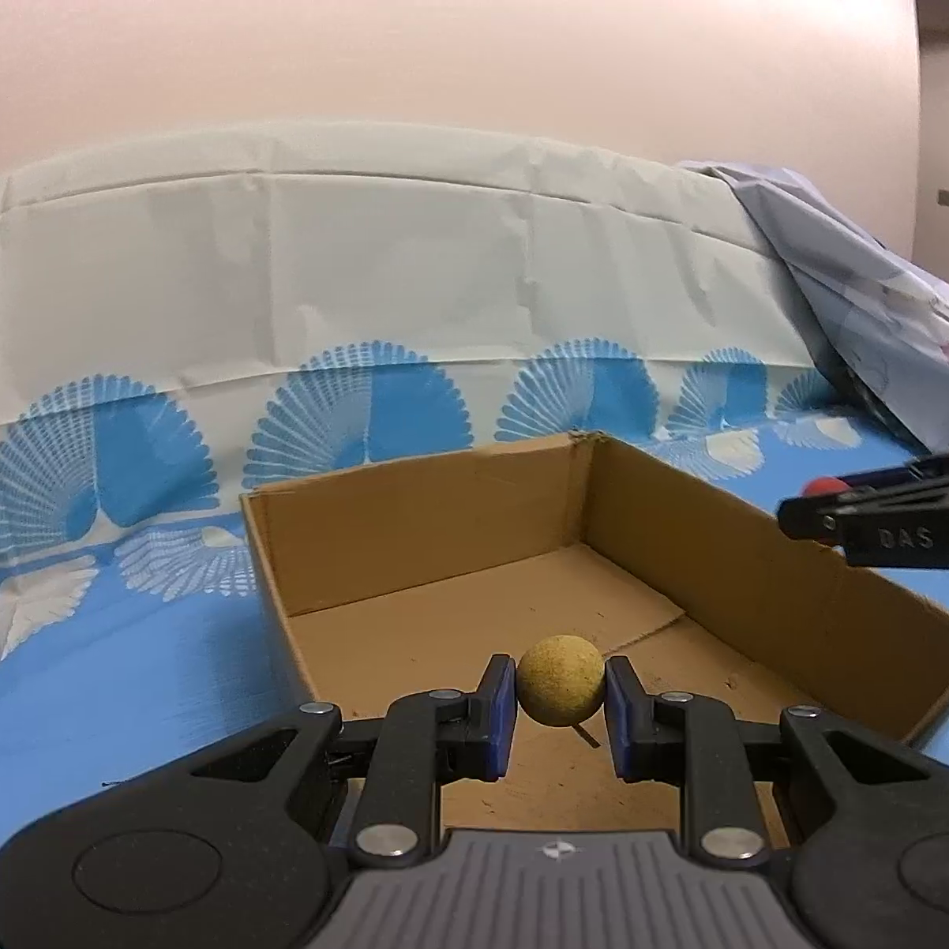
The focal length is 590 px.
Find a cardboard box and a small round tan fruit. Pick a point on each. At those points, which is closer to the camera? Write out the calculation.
Cardboard box: at (402, 572), depth ≈ 42.3 cm
Small round tan fruit: at (564, 668), depth ≈ 14.1 cm
Depths: 14.1 < 42.3
Closer: small round tan fruit
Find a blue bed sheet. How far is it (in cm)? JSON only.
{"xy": [143, 678], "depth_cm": 33.7}
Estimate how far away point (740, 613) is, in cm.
40.6
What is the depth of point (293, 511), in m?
0.354
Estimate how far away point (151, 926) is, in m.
0.038
